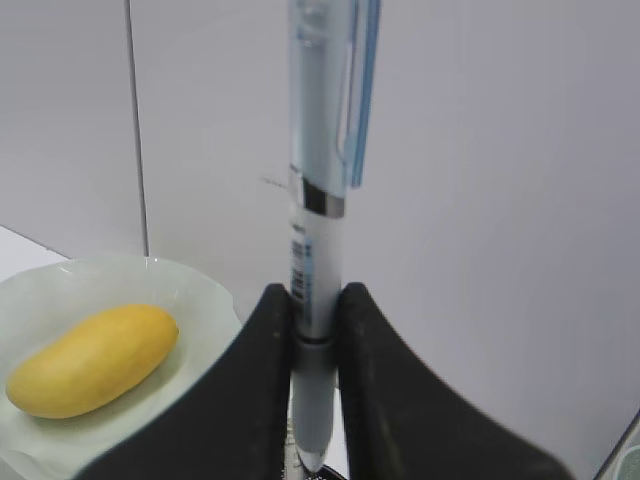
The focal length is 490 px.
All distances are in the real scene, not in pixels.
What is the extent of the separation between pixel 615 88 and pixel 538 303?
0.128m

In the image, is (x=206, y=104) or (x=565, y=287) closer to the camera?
(x=565, y=287)

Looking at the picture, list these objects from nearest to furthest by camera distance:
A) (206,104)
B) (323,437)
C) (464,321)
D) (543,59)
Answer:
(323,437) < (543,59) < (464,321) < (206,104)

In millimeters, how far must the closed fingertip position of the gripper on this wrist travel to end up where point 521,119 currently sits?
189

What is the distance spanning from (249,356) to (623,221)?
0.786 feet

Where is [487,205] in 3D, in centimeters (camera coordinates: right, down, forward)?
(9.5, -0.9, 28.4)

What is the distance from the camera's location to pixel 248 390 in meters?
0.076

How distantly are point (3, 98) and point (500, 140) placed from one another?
435 mm

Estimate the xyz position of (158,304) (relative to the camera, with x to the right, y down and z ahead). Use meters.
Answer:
(-0.142, 0.072, 0.428)

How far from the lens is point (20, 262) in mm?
499

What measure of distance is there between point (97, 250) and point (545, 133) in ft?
1.354

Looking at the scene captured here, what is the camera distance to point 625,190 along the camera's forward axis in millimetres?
249

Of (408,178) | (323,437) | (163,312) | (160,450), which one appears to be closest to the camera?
(160,450)

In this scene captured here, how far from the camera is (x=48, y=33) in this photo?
389 mm

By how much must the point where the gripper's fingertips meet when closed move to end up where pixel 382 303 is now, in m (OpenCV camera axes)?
(0.044, 0.033, 0.227)

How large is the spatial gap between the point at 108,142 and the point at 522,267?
1.089 ft

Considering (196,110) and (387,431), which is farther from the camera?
(196,110)

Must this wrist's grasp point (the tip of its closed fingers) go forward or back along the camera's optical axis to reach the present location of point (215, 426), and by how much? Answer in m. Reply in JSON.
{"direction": "back", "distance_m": 0.054}

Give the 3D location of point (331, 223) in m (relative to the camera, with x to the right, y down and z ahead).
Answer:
(0.002, 0.000, 0.100)

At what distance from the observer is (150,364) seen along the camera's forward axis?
1.208 ft

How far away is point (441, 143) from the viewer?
0.282m

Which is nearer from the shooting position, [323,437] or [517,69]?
[323,437]

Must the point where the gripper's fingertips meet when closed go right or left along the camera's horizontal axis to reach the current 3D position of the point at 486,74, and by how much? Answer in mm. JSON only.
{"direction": "right", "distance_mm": 86}

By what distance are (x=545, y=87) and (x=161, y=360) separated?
32.2cm

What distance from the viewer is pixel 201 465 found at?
0.187ft

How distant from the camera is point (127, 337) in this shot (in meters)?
0.357

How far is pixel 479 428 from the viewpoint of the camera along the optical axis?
65 mm
